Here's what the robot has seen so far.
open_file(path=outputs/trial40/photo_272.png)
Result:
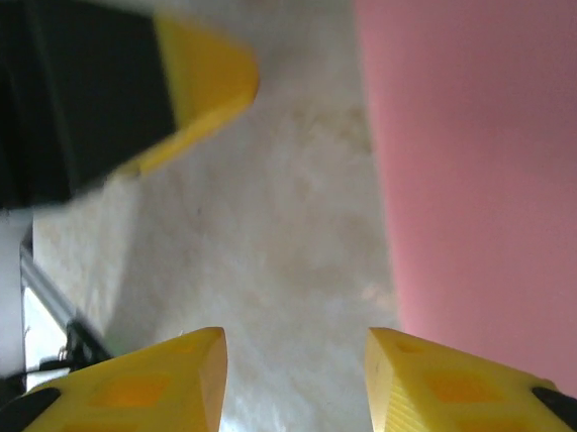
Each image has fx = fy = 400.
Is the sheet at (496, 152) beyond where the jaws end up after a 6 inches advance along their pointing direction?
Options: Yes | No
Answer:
No
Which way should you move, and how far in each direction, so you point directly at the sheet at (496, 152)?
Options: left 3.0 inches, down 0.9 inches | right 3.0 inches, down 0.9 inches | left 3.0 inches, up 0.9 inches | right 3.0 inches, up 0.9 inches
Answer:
right 3.0 inches, up 0.9 inches
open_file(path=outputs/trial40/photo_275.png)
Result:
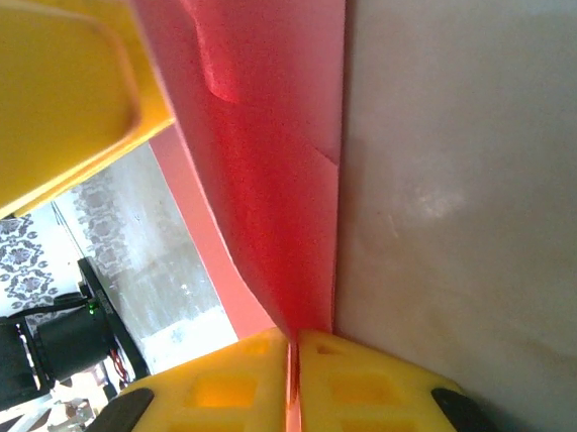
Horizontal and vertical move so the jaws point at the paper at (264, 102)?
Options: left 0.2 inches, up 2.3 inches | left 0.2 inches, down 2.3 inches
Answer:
left 0.2 inches, up 2.3 inches
